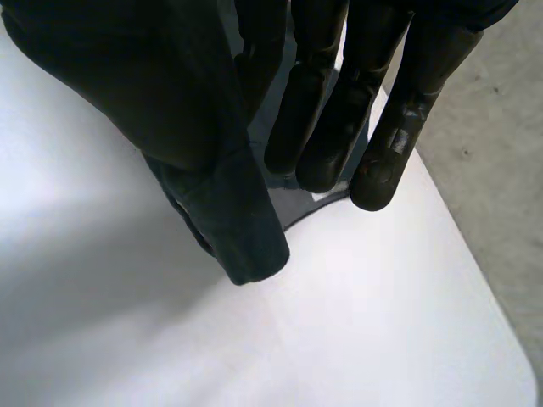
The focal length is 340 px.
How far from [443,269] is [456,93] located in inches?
13.12

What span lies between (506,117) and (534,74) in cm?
7.6

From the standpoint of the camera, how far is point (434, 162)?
0.68m

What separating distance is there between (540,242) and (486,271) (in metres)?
0.10

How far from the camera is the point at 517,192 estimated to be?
0.59m

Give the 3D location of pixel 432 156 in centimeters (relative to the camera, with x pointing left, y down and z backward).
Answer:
(-33.4, -9.0, -67.9)

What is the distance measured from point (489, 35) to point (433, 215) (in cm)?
33.2

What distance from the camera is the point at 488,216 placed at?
631 millimetres

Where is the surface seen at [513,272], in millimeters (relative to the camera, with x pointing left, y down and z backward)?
(-459, 135, -620)

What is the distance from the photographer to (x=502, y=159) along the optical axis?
1.972ft

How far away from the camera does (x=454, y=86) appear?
2.070 ft

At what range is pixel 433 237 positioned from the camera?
0.58 metres

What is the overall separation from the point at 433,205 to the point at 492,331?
0.794ft

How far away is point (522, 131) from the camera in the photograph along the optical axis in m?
0.57

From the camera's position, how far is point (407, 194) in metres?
0.58

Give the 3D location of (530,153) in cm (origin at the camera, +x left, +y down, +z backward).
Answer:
(-45.5, -8.1, -57.4)

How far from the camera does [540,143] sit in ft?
1.84

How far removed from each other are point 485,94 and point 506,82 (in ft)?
0.11
